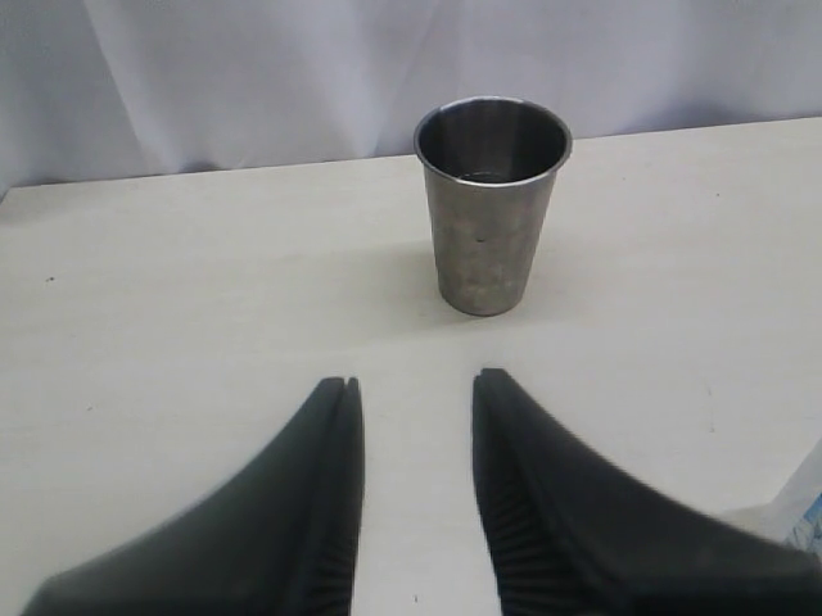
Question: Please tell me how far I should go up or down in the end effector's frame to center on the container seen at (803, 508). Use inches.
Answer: down by 4.9

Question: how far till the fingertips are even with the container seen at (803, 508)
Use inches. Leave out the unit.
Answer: 5.1

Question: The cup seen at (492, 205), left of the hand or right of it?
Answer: right

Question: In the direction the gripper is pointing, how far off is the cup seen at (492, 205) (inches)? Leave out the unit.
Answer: 9.3

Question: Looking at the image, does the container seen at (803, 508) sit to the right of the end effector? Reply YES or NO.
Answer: YES

